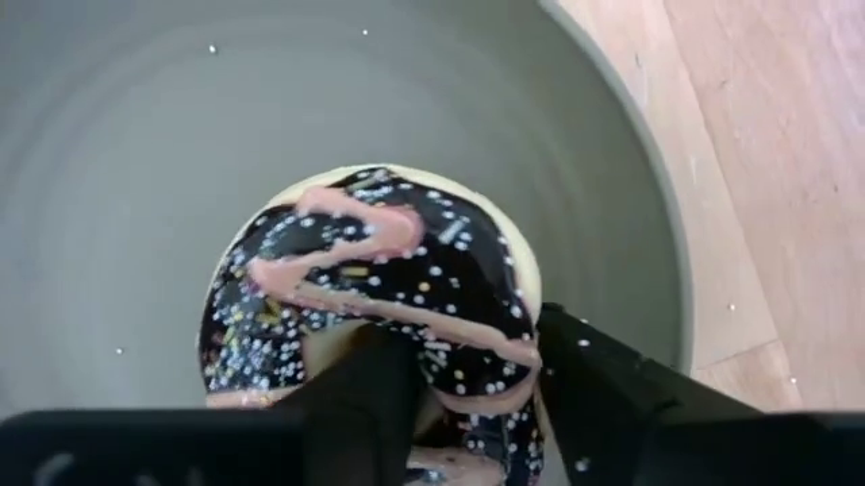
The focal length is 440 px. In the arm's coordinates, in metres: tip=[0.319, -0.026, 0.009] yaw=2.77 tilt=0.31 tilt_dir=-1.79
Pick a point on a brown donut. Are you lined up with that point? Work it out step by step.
Brown donut: pixel (379, 270)
Where the gripper would land: (478, 318)
Gap right in the image ≈ -0.019 m
Gap up in the image ≈ 0.015 m
Image right, in the arm's axes = (cos(yaw), sin(yaw)) = (cos(2.77), sin(2.77)) = (-0.932, 0.363)
Image up, in the arm's axes = (-sin(yaw), cos(yaw)) = (-0.363, -0.932)
Move = gap right × image right + gap up × image up = -0.019 × (-0.932, 0.363) + 0.015 × (-0.363, -0.932) = (0.012, -0.021) m
New position = tip + move = (0.319, -0.026) + (0.012, -0.021) = (0.331, -0.047) m
Distance to move = √(0.012² + (-0.021)²) = 0.024 m
Lined up (within 0.02 m)? 0.024 ≥ 0.02, so no
